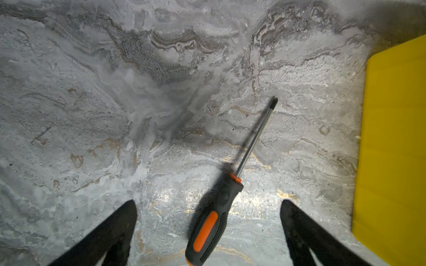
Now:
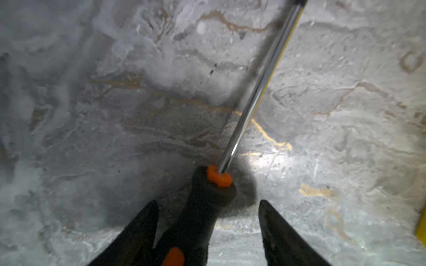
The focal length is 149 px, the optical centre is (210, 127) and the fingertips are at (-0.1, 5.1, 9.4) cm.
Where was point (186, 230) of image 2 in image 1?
[219, 204]
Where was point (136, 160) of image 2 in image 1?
[194, 168]
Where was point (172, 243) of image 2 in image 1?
[211, 209]
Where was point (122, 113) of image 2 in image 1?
[191, 145]
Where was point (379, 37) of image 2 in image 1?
[307, 119]
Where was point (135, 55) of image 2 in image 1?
[201, 121]
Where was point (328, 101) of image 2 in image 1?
[287, 146]
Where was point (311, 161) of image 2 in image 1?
[282, 176]
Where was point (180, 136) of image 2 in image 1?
[216, 158]
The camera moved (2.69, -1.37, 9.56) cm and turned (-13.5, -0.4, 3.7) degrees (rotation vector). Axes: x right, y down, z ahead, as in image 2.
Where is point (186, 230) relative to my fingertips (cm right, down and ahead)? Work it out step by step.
Match in image 1: (219, 204)
Lens distortion: small
Without the rotation = (219, 204) rotated by (13.5, 0.4, -3.7) degrees = (223, 163)
Parallax in y = 163 - 230 = -67 px
Pixels from centre = 163 - 127 = 36 px
Depth = (focal length * move down - pixels from centre * move ahead) / parallax = (149 * (-1.37) - 36 * 9.56) / (-67) = (-204.13 - 344.16) / (-67) = -548.29 / (-67) = 8.2 cm
Right of the camera ≈ -1.3 cm
Down from the camera ≈ 5.3 cm
Offset = (right, down, depth) - fingertips = (-1.3, 5.3, 8.2) - (-0.1, 5.1, 9.4) = (-1.2, 0.2, -1.2) cm
Would the fingertips close on that exact spot? yes
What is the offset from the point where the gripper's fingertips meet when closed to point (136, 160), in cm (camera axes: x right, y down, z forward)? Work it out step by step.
Match in image 1: (194, 168)
Lens distortion: small
Without the rotation = (194, 168) rotated by (13.5, 0.4, -3.7) degrees = (197, 133)
Parallax in x = 197 - 136 = 61 px
Pixels from centre = 197 - 210 = -13 px
Depth = (focal length * move right - pixels from centre * move ahead) / parallax = (149 * 2.69 - (-13) * 9.56) / 61 = (400.81 - (-124.28)) / 61 = 525.09 / 61 = 8.6 cm
Right of the camera = (x - centre x) * depth / focal length = (136 - 210) * 8.6 / 149 = -4.3 cm
Down from the camera = (y - centre y) * depth / focal length = (160 - 127) * 8.6 / 149 = 1.9 cm
Offset = (right, down, depth) - fingertips = (-4.3, 1.9, 8.6) - (-0.1, 5.1, 9.4) = (-4.2, -3.2, -0.8) cm
Would the fingertips close on that exact spot? no
